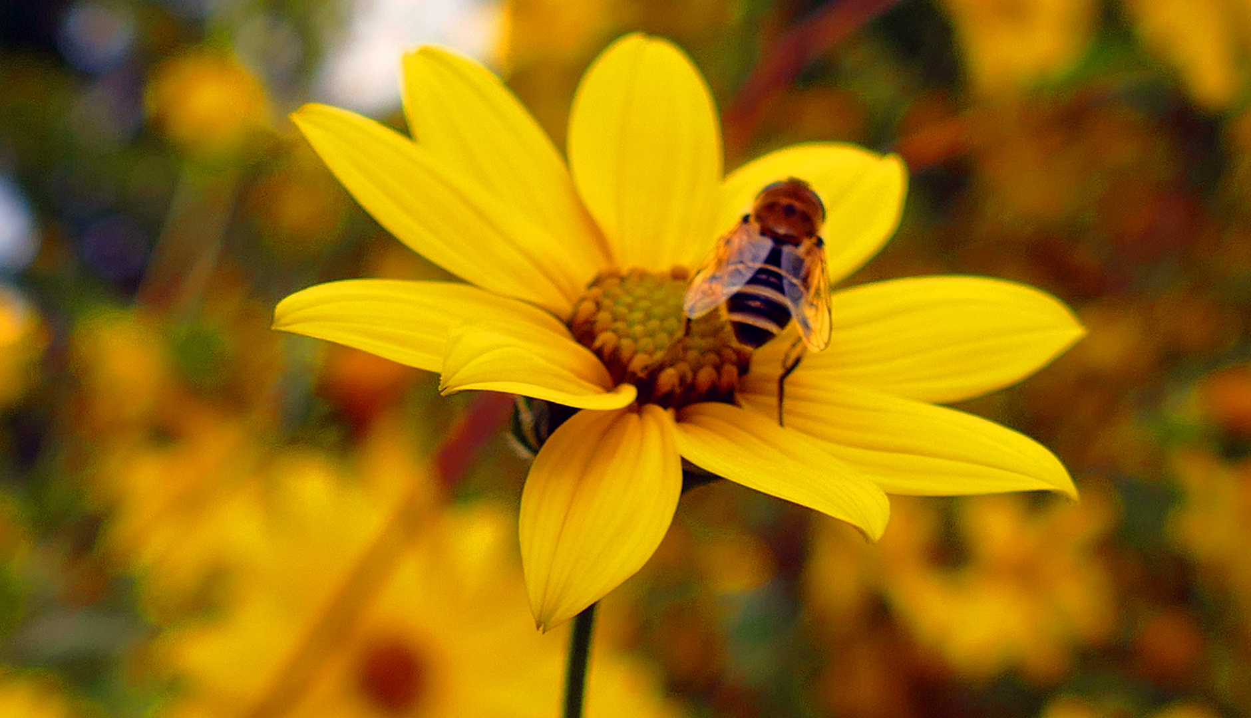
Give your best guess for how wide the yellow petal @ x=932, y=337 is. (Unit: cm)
0.9 cm

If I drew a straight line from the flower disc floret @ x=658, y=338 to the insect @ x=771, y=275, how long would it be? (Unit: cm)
0.9 cm

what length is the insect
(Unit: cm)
1.6 cm

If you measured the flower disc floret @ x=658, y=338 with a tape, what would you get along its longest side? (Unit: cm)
1.2 cm

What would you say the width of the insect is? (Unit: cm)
0.9 cm

